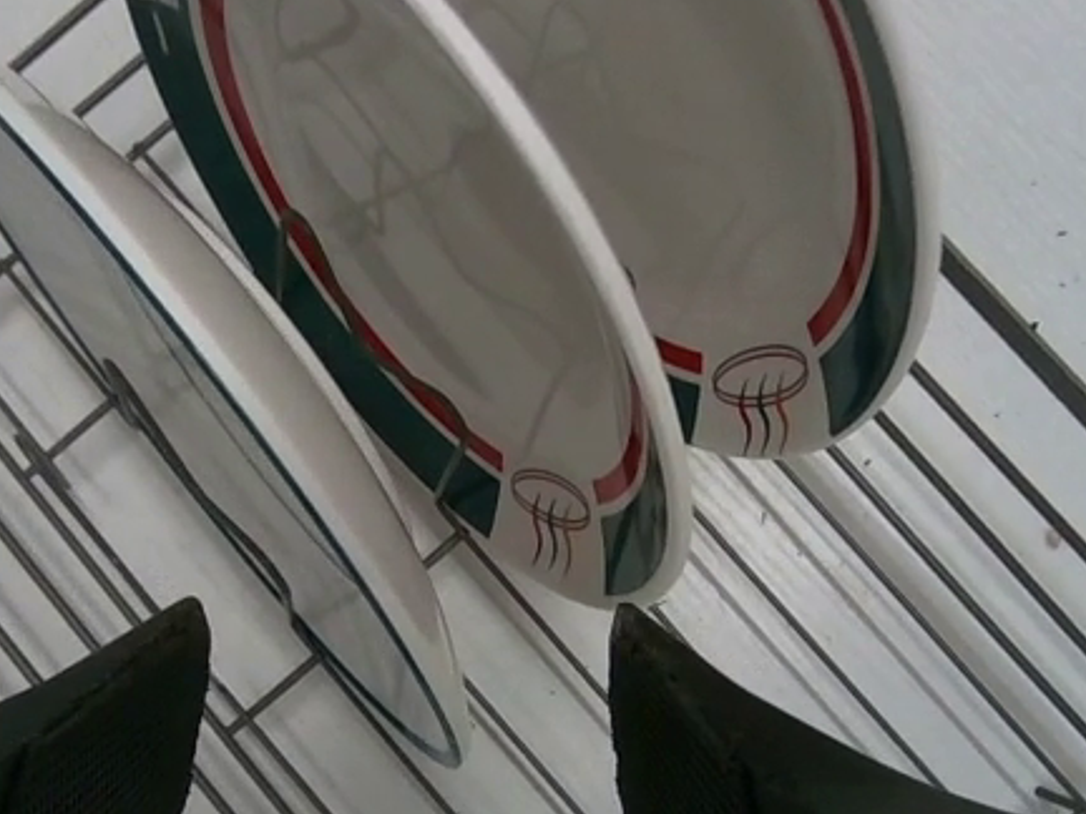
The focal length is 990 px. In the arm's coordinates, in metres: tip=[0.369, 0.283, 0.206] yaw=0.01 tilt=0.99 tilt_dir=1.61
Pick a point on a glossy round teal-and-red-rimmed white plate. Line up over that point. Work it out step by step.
Glossy round teal-and-red-rimmed white plate: at (174, 325)
Where the gripper would land: (411, 626)
Offset right in the picture: about -0.032 m
Offset up in the picture: about 0.042 m
Picture right, in the arm's axes = (cos(yaw), sin(yaw)) = (cos(0.01), sin(0.01)) = (1.000, 0.010)
Picture up, in the arm's axes = (-sin(yaw), cos(yaw)) = (-0.010, 1.000)
Move = offset right * picture right + offset up * picture up = -0.032 * (1.000, 0.010) + 0.042 * (-0.010, 1.000) = (-0.032, 0.042) m
New position = tip + move = (0.369, 0.283) + (-0.032, 0.042) = (0.337, 0.325) m
Distance to move = sqrt((-0.032)^2 + 0.042^2) = 0.053 m
Lined up to begin with (within 0.02 m)? 0.053 >= 0.02, so no
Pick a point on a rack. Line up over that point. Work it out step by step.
Rack: at (866, 579)
Where the gripper would land: (411, 626)
Offset right in the picture: about 0.137 m
Offset up in the picture: about 0.016 m
Picture right, in the arm's axes = (cos(yaw), sin(yaw)) = (cos(0.01), sin(0.01)) = (1.000, 0.010)
Picture up, in the arm's axes = (-sin(yaw), cos(yaw)) = (-0.010, 1.000)
Move = offset right * picture right + offset up * picture up = 0.137 * (1.000, 0.010) + 0.016 * (-0.010, 1.000) = (0.137, 0.017) m
New position = tip + move = (0.369, 0.283) + (0.137, 0.017) = (0.506, 0.300) m
Distance to move = sqrt(0.137^2 + 0.017^2) = 0.138 m
Lined up to begin with (within 0.02 m)? 0.138 >= 0.02, so no
